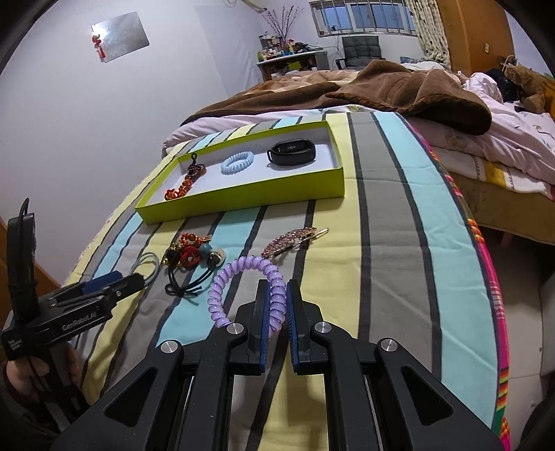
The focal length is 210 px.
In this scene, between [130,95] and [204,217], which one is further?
[130,95]

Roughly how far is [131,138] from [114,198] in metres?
0.413

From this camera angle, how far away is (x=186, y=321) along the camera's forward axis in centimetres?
15.5

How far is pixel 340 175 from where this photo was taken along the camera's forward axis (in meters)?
0.191

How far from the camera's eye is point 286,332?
0.132m

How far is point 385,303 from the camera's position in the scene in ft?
0.410

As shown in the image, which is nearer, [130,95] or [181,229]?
[181,229]

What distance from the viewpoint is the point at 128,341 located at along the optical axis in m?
0.148

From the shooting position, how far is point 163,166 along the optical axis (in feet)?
1.484

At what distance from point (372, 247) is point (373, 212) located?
41 mm

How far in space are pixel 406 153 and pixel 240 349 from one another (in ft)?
0.940

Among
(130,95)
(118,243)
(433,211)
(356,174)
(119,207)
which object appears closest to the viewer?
(433,211)

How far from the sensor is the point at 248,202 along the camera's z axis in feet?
0.751

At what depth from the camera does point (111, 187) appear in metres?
1.037

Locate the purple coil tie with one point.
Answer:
(239, 278)

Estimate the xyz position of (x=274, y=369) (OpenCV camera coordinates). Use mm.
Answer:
(-1, 86, 115)

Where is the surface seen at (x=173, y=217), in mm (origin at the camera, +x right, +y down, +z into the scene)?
(-136, -20, 260)

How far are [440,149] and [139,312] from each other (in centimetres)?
67.6
